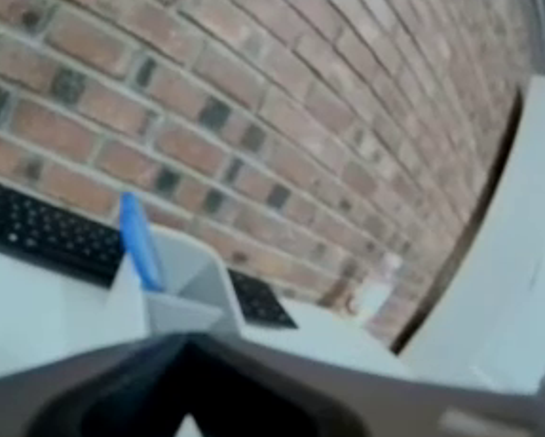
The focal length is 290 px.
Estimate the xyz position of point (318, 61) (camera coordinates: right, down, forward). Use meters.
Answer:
(0.085, -0.251, 0.441)

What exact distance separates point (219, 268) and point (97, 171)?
0.670 feet

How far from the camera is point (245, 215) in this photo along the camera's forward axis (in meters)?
0.47

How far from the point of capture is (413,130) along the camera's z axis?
26.17 inches

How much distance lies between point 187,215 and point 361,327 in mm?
503

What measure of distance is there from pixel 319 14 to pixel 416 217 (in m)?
0.62

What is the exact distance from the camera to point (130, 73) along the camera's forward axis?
289 mm

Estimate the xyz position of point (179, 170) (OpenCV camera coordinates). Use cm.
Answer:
(-12.6, -6.7, 37.7)

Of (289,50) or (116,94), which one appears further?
(289,50)

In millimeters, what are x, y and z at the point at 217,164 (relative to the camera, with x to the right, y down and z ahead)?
(-78, -79, 408)

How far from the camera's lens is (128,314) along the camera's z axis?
0.560 feet

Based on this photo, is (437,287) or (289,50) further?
(437,287)

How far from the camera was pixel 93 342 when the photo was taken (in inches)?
7.32

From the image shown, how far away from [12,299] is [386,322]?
43.11 inches

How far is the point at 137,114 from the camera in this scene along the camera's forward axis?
314 millimetres

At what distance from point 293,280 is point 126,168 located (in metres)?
0.41

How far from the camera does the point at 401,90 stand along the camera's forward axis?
0.59 meters

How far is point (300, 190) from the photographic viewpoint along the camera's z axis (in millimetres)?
525

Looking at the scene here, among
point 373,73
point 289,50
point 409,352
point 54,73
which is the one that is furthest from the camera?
point 409,352

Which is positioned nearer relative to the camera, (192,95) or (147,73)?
(147,73)

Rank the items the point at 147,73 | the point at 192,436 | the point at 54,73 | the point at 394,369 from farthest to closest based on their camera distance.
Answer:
1. the point at 394,369
2. the point at 147,73
3. the point at 54,73
4. the point at 192,436

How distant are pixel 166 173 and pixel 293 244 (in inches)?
11.59

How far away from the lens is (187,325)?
0.724ft
